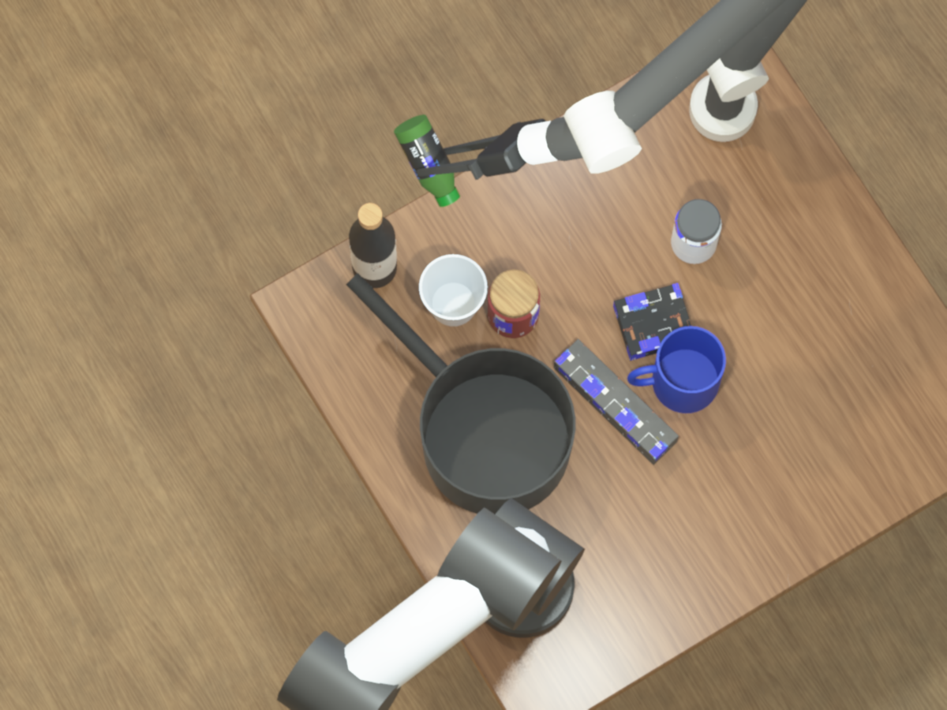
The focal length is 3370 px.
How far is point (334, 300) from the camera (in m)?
4.472
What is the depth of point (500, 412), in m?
4.429
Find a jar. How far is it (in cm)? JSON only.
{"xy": [696, 231], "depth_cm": 438.7}
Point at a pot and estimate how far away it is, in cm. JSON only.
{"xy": [487, 420], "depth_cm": 442.6}
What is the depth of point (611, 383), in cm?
440.5
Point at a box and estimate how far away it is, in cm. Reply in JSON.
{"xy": [615, 401], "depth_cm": 439.9}
